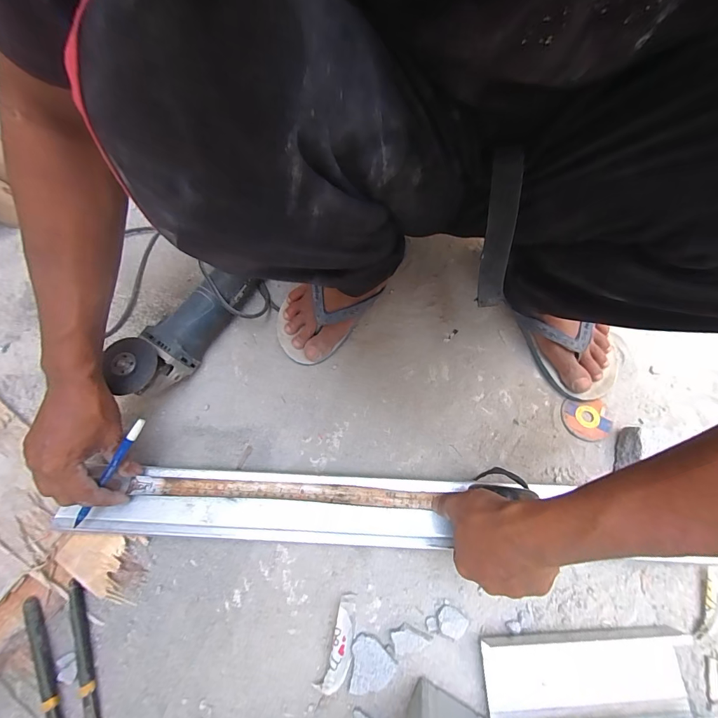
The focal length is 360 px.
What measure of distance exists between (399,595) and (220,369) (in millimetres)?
373

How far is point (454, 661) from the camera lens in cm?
40.3

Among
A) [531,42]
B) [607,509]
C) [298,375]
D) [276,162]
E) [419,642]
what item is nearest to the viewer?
[276,162]

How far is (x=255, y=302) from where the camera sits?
0.564m

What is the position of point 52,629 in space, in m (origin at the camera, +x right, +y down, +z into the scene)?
(-0.350, 0.309, 0.416)

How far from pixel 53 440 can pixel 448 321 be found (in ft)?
1.628

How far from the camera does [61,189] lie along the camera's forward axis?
0.304m

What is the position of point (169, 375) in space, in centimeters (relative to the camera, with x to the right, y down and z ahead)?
(-24.9, 2.2, 47.9)

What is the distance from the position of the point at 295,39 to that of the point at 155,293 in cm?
54.1

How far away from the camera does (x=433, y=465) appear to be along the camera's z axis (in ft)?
1.570

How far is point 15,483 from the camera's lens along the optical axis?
0.463 meters

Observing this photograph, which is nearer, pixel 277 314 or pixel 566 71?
pixel 566 71

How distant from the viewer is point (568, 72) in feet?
0.623

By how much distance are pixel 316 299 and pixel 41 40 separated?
34.1cm

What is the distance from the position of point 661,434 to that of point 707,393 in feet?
0.338

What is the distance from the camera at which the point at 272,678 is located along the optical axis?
1.314 feet

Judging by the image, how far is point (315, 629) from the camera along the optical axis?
414 millimetres

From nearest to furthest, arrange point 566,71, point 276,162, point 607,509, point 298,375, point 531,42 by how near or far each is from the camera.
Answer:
1. point 276,162
2. point 531,42
3. point 566,71
4. point 607,509
5. point 298,375

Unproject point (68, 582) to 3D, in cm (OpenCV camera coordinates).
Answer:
(-34.5, 26.5, 43.3)

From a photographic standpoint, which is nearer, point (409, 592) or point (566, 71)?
point (566, 71)

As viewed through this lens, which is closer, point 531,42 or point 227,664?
point 531,42

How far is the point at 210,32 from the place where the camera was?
0.388ft

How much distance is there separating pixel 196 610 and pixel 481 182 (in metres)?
0.553
